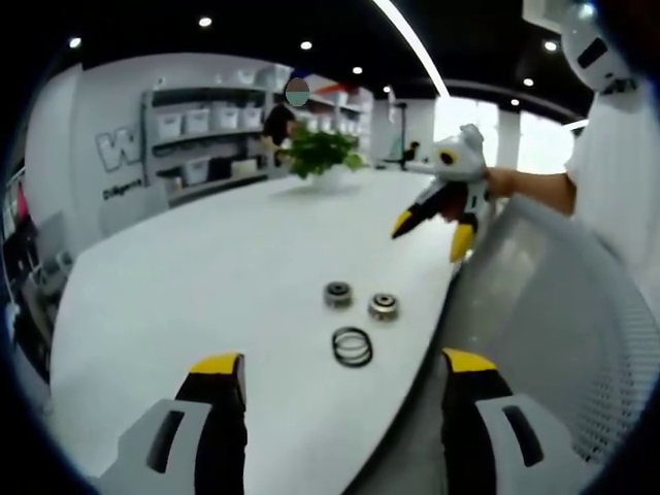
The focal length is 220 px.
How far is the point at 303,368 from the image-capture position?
8.32 inches

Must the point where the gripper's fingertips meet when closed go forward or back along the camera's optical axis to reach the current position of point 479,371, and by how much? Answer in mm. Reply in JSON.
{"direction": "back", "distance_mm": 44}

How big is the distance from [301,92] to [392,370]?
10.785 feet

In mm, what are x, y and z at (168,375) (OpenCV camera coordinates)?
(-203, 148, 173)

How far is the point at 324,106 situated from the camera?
9.955 feet

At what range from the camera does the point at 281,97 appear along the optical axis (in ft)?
7.50

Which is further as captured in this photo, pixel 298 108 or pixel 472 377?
pixel 298 108

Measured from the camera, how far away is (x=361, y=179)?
4.191 ft

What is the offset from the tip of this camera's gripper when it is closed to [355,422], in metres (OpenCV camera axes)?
(0.013, 0.097, 0.041)

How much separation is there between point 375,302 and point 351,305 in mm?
41

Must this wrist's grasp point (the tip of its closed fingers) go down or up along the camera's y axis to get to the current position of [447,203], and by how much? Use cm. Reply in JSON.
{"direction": "up", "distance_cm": 13.6}

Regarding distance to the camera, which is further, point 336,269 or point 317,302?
point 336,269

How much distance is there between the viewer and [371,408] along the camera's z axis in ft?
0.55

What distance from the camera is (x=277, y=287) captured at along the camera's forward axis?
0.34 meters

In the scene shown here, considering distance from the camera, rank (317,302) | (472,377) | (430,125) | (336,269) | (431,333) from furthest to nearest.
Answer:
(430,125) > (336,269) > (317,302) > (431,333) > (472,377)

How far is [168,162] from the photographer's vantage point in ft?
5.71

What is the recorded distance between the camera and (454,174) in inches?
10.72

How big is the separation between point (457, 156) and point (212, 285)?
43.6cm

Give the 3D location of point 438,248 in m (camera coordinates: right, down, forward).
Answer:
(0.232, -0.011, 0.463)

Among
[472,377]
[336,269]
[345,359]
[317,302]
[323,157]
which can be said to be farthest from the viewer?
[323,157]

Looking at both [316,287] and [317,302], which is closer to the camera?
[317,302]

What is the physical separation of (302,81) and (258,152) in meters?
1.53

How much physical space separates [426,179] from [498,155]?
3848mm

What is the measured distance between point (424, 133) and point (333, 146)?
15.111 ft

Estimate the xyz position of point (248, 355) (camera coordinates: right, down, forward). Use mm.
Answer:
(-105, 120, 222)

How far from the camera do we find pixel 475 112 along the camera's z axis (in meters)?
3.39

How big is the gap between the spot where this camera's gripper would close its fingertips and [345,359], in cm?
12.4
